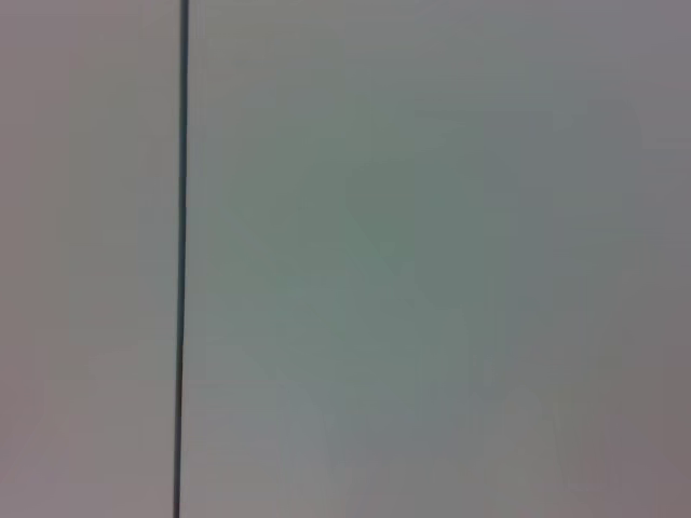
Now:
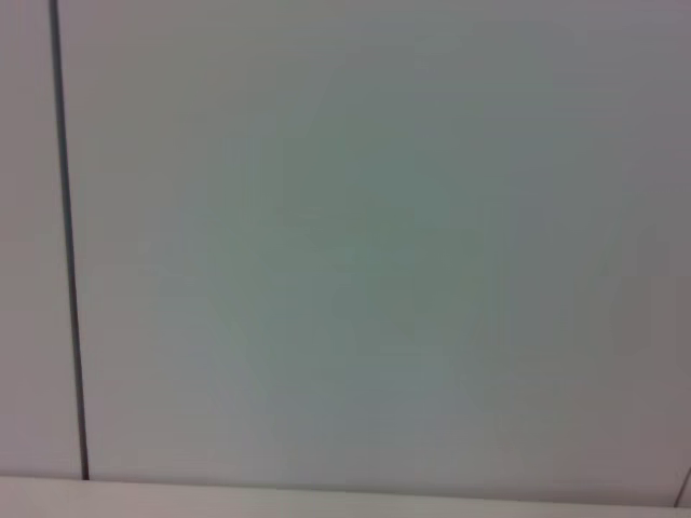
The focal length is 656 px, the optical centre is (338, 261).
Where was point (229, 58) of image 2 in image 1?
[331, 156]
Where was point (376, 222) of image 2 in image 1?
[465, 308]
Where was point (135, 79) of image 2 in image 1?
[247, 174]
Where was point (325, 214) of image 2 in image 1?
[415, 299]
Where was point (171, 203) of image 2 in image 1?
[271, 286]
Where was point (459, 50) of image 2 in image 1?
[548, 146]
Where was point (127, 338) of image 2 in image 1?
[224, 413]
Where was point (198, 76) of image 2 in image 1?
[302, 171]
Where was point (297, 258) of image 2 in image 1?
[387, 341]
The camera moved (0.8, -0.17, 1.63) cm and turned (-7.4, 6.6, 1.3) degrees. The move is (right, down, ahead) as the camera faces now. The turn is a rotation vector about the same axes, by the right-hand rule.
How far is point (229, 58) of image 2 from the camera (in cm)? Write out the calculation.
In image 1: (331, 156)
Lens distortion: small
With the camera's turn undone = (331, 156) rotated by (7.4, -6.6, -1.3) degrees = (250, 66)
Shift in x = 250 - 229 = 21 px
Pixels from centre = 250 - 338 = -88 px
Depth = (focal length * move right - pixels from centre * move ahead) / shift = (656 * 0.8 - (-88) * 1.63) / 21 = (524.8 - (-143.44)) / 21 = 668.24 / 21 = 31.8 cm
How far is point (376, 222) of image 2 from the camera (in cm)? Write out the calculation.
In image 1: (465, 308)
Lens distortion: small
With the camera's turn undone = (465, 308) rotated by (7.4, -6.6, -1.3) degrees = (388, 221)
Shift in x = 388 - 376 = 12 px
Pixels from centre = 388 - 338 = 50 px
Depth = (focal length * move right - pixels from centre * move ahead) / shift = (656 * 0.8 - 50 * 1.63) / 12 = (524.8 - 81.5) / 12 = 443.3 / 12 = 36.9 cm
